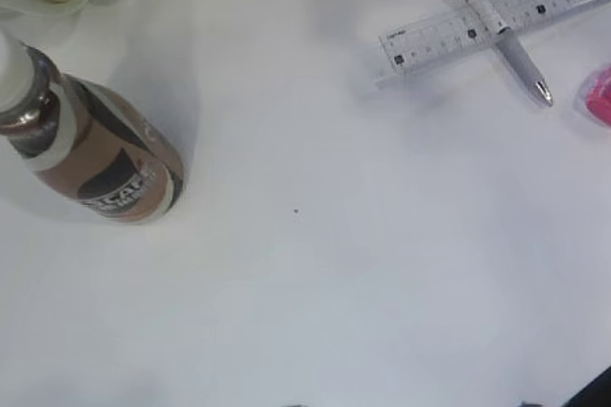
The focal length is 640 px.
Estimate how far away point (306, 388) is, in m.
0.38
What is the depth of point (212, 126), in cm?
39.6
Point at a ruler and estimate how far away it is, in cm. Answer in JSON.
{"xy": [437, 39], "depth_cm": 40.6}
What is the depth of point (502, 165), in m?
0.40
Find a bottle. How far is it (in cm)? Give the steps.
Position in the image: (79, 136)
Endpoints: (40, 178), (94, 84)
Size in the image = sqrt((94 - 40)^2 + (178 - 84)^2) = 108 px
Actual size: about 5.0 cm
Distance = focal length * actual size / size in the image = 640 * 5.0 / 108 = 29.6 cm
